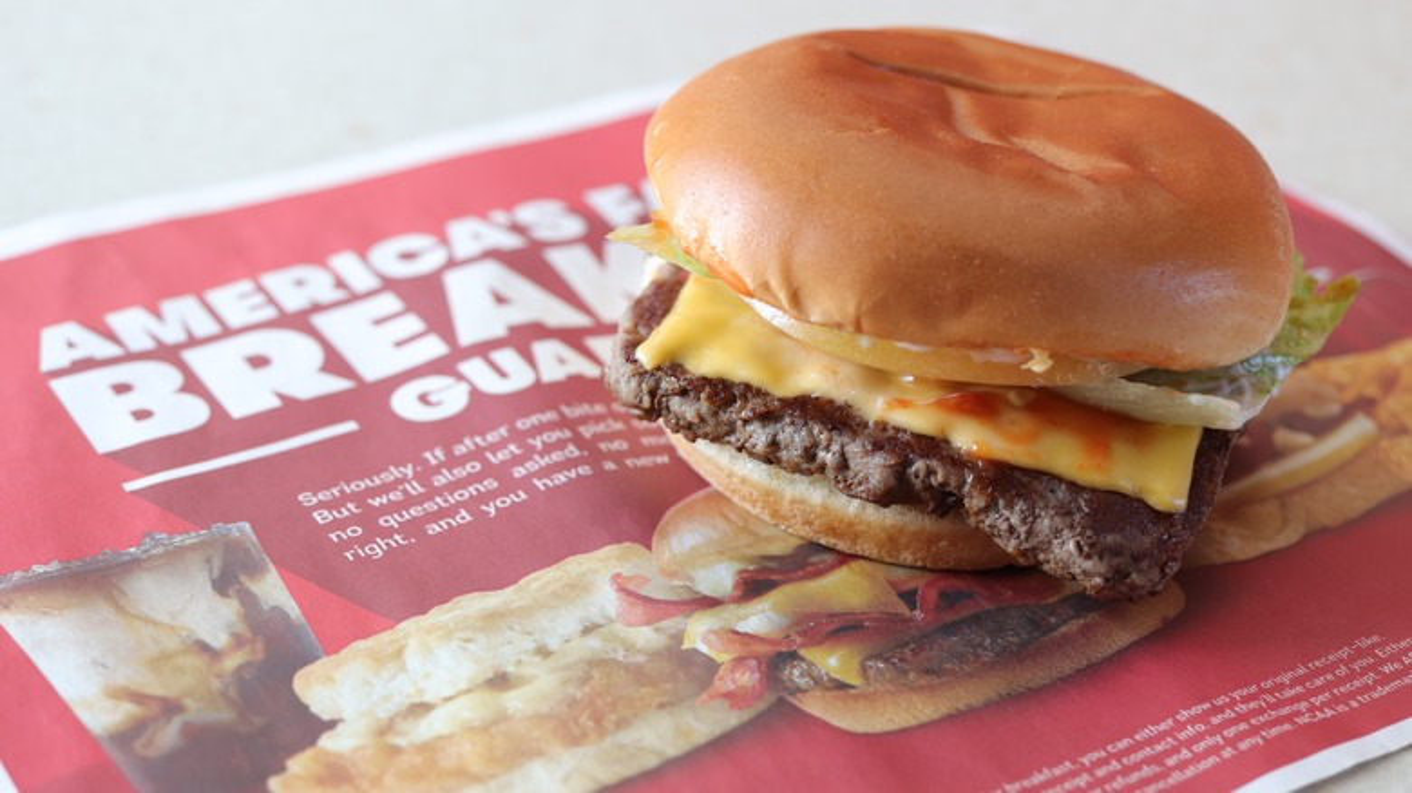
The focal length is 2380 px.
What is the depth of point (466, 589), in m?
0.400
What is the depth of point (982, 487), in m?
0.385
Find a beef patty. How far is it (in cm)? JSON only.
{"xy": [920, 468], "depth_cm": 38.6}
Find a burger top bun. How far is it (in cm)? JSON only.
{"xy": [978, 198], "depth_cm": 37.7}
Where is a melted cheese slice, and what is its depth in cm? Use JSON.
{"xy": [925, 401], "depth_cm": 39.1}
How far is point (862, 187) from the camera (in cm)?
37.9
